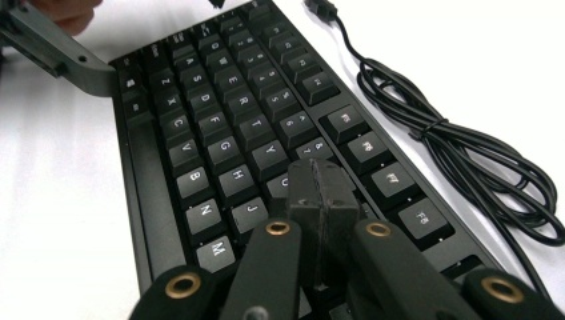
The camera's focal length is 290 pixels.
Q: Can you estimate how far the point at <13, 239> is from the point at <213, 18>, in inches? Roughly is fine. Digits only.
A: 7
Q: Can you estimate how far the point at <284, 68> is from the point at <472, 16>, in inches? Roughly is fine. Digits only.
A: 6
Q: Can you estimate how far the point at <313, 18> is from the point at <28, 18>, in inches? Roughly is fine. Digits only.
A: 7
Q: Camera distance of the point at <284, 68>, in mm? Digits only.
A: 172
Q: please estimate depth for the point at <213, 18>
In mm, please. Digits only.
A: 210
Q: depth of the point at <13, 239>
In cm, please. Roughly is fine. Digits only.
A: 16
